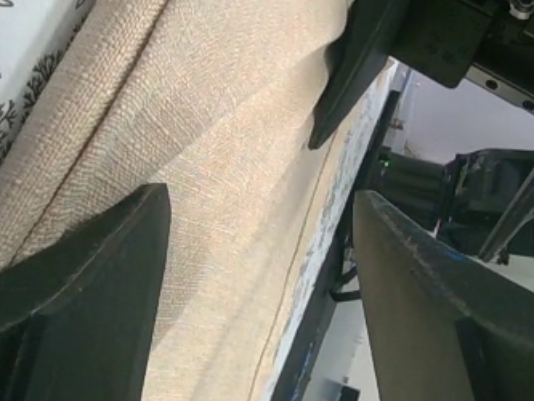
How far to the side of the end effector does the cloth @ 190,79 lie (millimetres)? Answer in JSON. Use signs: + is right. Answer: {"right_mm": -16}
What is the distance between the camera and the cloth @ 190,79 (millimetres)? Answer in JSON. Answer: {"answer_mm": 150}
